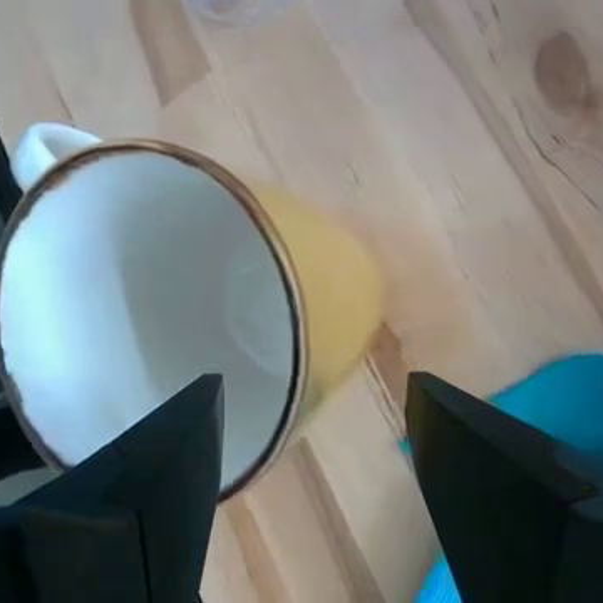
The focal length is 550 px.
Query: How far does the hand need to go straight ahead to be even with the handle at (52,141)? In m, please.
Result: 0.076 m.
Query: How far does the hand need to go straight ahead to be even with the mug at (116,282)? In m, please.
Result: 0.073 m.
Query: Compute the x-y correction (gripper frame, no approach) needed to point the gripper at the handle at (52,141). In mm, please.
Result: Left by 77 mm, up by 43 mm.
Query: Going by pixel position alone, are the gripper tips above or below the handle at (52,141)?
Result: Below.
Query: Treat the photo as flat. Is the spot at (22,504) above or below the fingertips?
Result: Below.
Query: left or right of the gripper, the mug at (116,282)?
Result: Left.
